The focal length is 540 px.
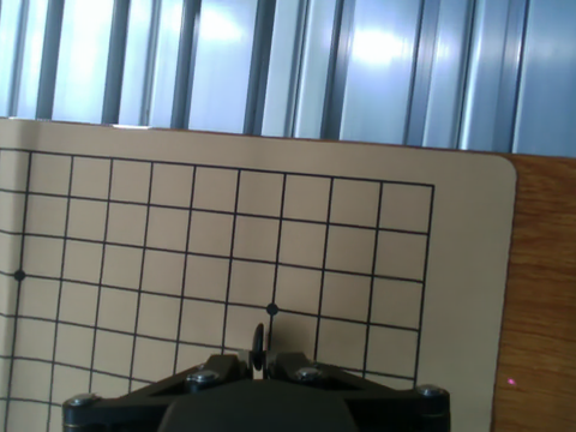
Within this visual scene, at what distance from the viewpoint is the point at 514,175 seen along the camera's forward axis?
0.835ft

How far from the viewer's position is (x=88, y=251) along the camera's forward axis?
28.9cm

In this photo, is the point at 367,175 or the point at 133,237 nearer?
the point at 367,175

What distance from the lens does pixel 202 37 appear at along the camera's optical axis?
28.5cm

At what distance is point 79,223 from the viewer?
291 mm

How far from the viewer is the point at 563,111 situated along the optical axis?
255 millimetres

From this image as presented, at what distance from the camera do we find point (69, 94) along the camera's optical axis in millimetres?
297

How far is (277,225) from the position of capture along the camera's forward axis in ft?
0.89

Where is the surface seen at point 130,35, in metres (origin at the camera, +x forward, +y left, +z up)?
(0.292, 0.086, 0.098)

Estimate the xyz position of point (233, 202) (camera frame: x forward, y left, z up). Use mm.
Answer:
(275, 28, 7)

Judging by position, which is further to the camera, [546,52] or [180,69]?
[180,69]

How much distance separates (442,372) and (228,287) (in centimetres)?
11.0

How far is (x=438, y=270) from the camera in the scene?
0.850 feet

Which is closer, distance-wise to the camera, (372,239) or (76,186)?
(372,239)

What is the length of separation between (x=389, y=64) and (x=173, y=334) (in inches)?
6.89

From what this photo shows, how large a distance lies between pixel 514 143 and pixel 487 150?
0.039 ft

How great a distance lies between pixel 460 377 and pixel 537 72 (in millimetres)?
146

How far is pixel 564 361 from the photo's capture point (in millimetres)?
252

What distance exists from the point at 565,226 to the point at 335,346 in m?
0.12

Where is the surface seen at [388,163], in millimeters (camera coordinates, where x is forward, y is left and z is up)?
(263, -48, 25)

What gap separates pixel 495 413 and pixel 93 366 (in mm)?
203
